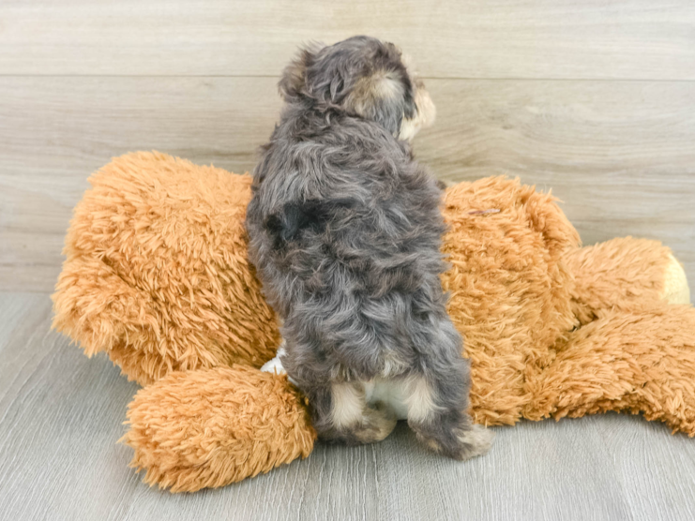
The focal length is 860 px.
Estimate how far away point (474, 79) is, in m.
0.701
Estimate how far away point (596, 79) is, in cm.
70.0
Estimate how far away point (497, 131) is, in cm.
71.6
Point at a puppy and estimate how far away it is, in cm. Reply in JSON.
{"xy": [358, 250], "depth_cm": 54.6}
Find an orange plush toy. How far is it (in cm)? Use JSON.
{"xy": [492, 282], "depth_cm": 59.7}
